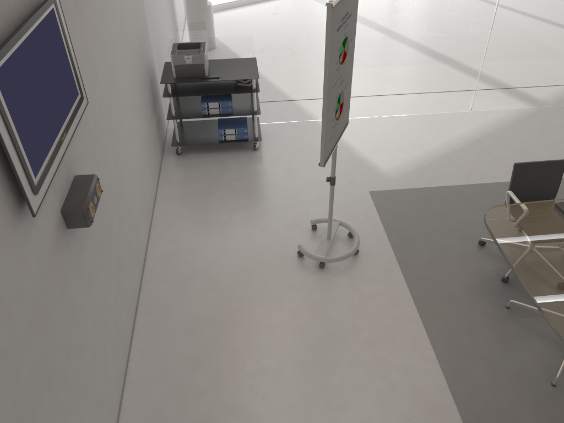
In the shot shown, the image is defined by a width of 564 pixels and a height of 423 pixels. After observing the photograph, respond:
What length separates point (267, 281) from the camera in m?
3.90

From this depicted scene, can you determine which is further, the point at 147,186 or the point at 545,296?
the point at 147,186

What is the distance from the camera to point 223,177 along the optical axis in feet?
16.5

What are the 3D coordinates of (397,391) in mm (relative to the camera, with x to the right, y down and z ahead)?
(741, 1154, 3135)

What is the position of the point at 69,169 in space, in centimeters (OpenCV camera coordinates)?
(-109, -21, 250)

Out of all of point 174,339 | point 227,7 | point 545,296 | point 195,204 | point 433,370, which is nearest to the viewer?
point 545,296

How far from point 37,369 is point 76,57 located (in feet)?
5.54

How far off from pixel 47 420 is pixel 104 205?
1.38 m

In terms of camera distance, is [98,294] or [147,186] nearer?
[98,294]

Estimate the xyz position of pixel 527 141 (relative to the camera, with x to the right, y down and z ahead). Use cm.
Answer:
(279, -80, 553)

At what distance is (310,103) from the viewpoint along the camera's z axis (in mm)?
5826

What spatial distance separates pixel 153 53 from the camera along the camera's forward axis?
5.32 meters

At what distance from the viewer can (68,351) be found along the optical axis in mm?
2301

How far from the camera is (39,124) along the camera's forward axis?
204cm

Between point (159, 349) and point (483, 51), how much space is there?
15.7ft

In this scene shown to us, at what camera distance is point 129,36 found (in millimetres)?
4134

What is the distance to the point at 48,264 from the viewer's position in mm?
2154

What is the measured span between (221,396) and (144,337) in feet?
2.47

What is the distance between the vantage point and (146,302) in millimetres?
3739

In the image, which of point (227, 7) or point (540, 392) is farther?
point (227, 7)

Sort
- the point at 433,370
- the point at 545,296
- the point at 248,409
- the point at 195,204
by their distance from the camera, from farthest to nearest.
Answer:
the point at 195,204 > the point at 433,370 > the point at 248,409 > the point at 545,296

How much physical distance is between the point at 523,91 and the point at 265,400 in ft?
16.5

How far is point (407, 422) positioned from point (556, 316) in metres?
1.06
